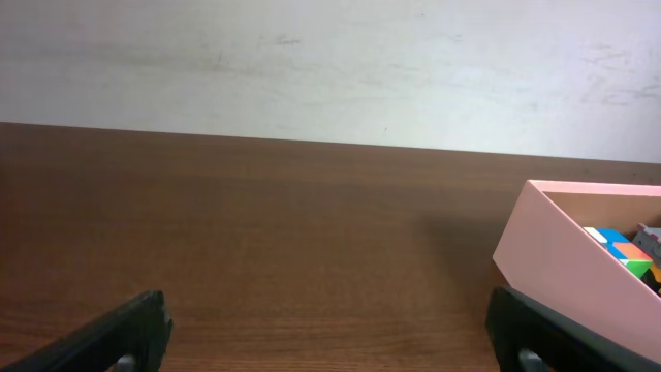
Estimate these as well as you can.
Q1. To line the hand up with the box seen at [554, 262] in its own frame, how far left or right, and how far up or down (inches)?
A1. It's 7.6in right and 4.5in down.

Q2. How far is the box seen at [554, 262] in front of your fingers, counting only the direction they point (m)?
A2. 0.161m.

